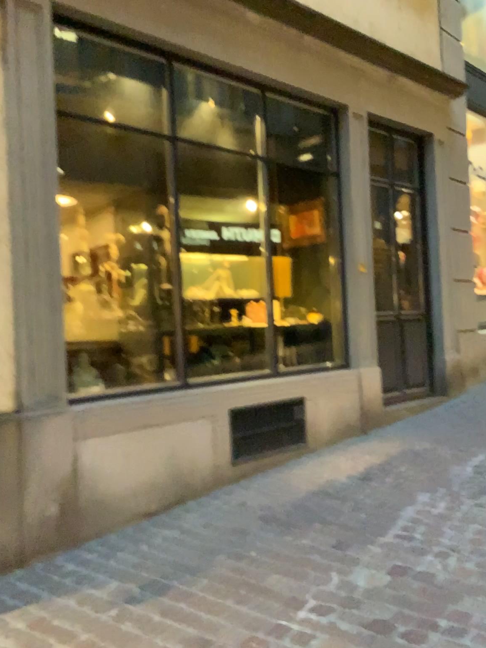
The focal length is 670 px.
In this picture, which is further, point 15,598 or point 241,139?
point 241,139

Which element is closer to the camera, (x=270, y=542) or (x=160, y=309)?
(x=270, y=542)

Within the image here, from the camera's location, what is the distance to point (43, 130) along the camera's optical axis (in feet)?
10.6

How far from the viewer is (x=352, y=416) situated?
4.91 metres

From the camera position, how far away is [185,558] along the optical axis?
9.99 ft

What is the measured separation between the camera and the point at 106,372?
409 cm

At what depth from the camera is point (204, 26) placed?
399 cm

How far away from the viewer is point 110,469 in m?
3.42

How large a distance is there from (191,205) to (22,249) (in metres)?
1.22

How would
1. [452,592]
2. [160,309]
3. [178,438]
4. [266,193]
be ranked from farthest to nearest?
[266,193] → [160,309] → [178,438] → [452,592]

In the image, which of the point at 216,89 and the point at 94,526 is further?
the point at 216,89

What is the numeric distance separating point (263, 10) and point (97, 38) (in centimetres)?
134

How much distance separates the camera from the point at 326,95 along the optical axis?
16.3 ft

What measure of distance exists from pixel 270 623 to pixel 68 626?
725 mm

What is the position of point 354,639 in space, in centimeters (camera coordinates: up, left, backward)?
(-105, -37, -228)

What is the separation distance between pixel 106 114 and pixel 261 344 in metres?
1.79

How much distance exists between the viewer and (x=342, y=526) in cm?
329

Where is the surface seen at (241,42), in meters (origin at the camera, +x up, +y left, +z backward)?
(1.79, 0.01, -4.24)

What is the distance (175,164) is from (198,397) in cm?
138

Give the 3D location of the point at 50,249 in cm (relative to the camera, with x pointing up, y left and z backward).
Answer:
(36, 93, -324)

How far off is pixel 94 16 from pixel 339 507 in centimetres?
286

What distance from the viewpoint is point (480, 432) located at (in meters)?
4.71

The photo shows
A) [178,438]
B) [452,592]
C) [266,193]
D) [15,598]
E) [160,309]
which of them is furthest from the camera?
[266,193]
